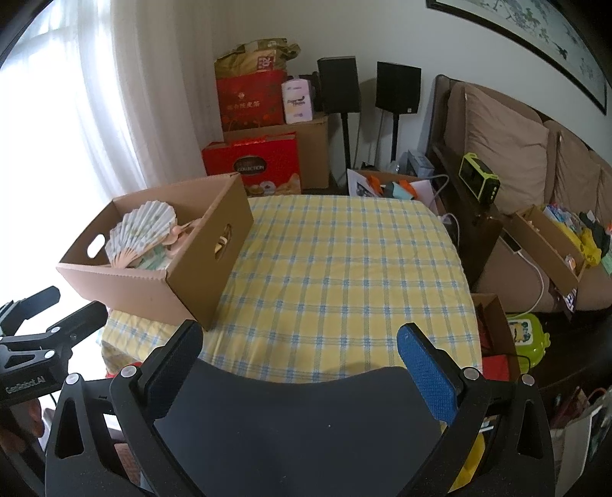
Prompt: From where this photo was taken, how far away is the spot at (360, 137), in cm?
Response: 104.9 centimetres

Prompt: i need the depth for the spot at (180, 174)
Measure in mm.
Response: 562 millimetres

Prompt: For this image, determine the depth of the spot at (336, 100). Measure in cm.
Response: 73.0 centimetres

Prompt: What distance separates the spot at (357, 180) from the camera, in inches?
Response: 31.1 inches

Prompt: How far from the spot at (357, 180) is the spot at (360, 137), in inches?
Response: 16.7 inches

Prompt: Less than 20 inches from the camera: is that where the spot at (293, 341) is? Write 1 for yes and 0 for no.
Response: 1

